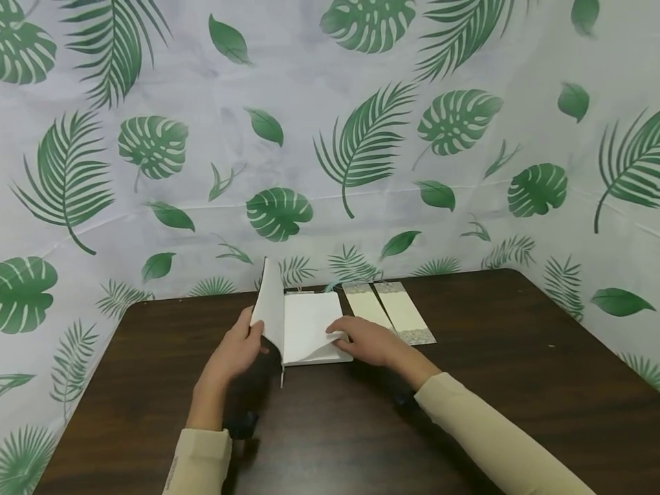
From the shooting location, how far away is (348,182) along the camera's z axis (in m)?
0.716

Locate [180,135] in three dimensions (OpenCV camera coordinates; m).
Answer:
(-0.288, -0.239, 0.606)

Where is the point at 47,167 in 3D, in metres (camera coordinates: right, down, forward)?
(-0.485, -0.153, 0.517)

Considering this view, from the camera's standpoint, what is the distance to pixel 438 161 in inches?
28.52

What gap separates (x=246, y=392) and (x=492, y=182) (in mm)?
711

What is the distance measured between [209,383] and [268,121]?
509 millimetres

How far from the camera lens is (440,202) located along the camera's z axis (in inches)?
30.77

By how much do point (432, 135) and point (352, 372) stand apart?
21.24 inches

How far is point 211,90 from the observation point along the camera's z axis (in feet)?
1.861

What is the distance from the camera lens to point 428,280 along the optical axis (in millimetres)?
906

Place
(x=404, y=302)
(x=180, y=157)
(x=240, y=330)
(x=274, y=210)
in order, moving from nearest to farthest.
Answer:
(x=240, y=330) → (x=180, y=157) → (x=274, y=210) → (x=404, y=302)

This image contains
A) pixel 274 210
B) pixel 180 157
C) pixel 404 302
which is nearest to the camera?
pixel 180 157

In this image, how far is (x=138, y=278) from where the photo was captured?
0.755 m

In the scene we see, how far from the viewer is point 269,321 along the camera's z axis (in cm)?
60.6

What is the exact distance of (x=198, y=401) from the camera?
17.27 inches

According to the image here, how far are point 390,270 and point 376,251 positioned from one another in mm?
81

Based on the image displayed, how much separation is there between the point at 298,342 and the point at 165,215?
0.421m

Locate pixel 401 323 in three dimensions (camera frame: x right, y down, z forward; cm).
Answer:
(15.6, 18.7, 74.3)

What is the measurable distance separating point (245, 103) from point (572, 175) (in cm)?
68.7

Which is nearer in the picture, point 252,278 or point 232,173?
point 232,173

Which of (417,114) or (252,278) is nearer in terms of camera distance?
(417,114)

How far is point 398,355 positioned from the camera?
0.540m

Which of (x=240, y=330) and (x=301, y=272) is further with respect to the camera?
(x=301, y=272)
